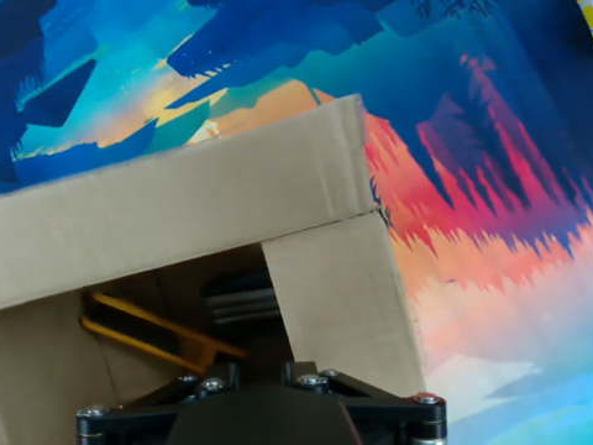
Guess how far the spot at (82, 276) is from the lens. The depth of the spot at (82, 276) is 249 millimeters.
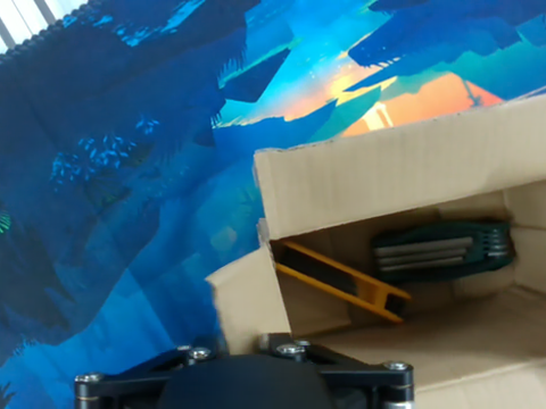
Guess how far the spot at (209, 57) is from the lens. The depth of the spot at (209, 57) is 440 millimeters.
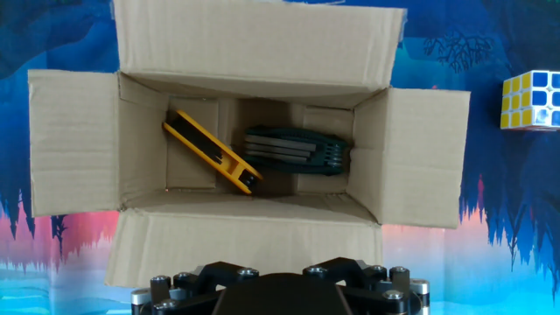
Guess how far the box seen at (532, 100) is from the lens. The depth of the box seen at (532, 100) is 392 millimeters.
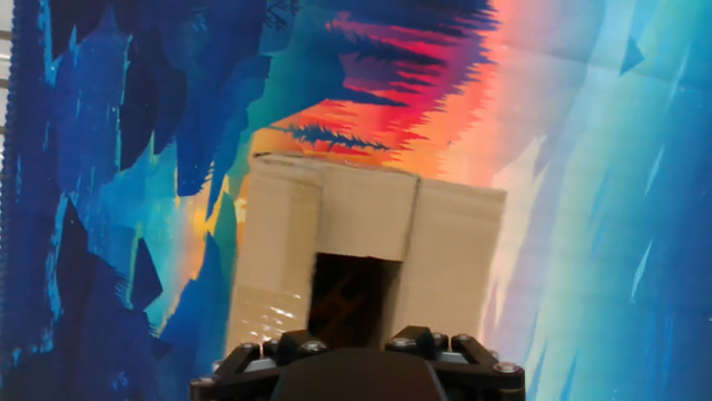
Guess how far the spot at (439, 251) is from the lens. The depth of the spot at (439, 251) is 252 millimeters.
